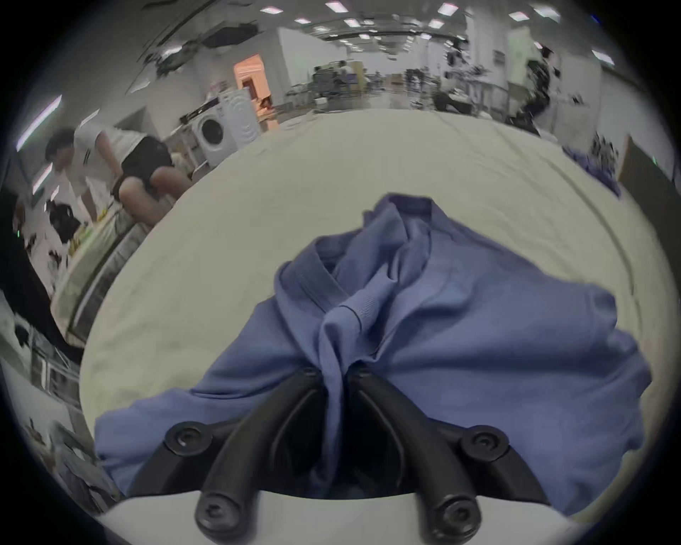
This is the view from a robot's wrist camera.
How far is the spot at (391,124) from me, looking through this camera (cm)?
about 46.3 centimetres
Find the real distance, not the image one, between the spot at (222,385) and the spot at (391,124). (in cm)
about 65.9 centimetres
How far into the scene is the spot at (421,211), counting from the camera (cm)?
about 19.5 centimetres
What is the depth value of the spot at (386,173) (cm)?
about 26.1 centimetres
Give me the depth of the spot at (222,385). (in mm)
about 123 millimetres
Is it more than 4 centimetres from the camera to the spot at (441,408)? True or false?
true
